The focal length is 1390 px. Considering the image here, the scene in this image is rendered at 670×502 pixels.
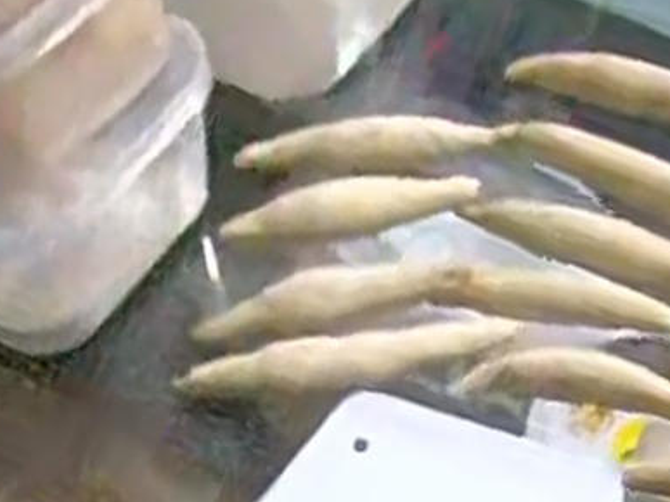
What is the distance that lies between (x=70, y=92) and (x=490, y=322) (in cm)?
18.9

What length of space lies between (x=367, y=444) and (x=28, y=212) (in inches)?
6.12

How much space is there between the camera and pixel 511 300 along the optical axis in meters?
0.581

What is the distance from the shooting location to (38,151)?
1.661ft

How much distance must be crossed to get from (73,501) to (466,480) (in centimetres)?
59.7

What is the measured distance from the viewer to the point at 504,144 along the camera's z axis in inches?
25.04

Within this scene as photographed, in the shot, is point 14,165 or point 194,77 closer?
point 14,165

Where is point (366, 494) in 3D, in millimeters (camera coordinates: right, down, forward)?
(12, 96, 542)

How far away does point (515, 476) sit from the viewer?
0.542 m

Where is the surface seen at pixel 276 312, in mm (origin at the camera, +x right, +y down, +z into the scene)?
(-24, 26, 579)

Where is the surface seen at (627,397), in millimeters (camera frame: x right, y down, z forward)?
(119, 59, 557)

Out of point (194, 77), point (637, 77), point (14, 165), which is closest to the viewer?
point (14, 165)

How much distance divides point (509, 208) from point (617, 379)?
0.100 metres

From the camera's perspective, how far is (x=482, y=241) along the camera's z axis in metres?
0.614

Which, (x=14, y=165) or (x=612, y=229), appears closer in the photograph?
(x=14, y=165)

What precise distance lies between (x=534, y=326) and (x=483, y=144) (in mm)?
105

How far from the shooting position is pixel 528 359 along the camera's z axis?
0.565 metres

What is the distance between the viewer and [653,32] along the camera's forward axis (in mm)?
720

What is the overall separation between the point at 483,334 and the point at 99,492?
57.3cm

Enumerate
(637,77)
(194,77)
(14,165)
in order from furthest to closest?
(637,77), (194,77), (14,165)

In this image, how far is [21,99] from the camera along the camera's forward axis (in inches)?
19.26

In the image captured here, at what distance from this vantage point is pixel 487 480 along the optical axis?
54.3 centimetres
